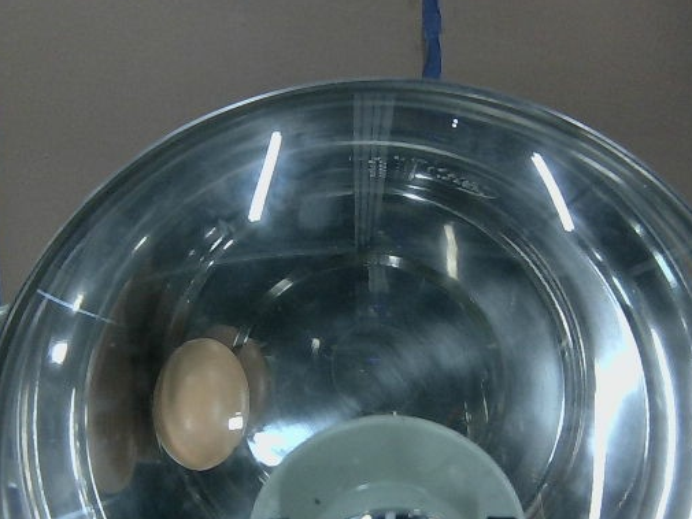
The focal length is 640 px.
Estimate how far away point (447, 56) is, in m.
0.33
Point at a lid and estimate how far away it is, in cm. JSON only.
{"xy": [378, 296], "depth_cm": 30.6}
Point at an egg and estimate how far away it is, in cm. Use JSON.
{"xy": [202, 392], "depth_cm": 27.4}
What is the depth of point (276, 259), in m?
0.29
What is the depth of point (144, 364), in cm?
26.2
